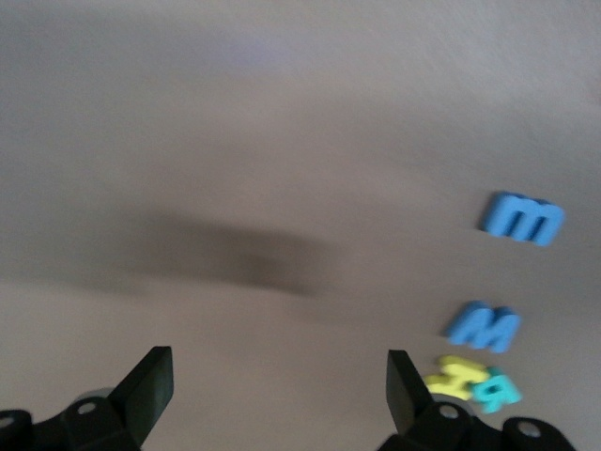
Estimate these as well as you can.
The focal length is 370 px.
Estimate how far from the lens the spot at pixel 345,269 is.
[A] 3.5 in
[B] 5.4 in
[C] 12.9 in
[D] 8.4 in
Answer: [D]
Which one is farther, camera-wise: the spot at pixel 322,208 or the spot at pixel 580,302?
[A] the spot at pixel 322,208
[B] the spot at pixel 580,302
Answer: [B]
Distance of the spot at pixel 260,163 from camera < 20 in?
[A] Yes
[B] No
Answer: [A]
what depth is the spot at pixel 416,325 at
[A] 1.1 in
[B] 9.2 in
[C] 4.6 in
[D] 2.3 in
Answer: [B]
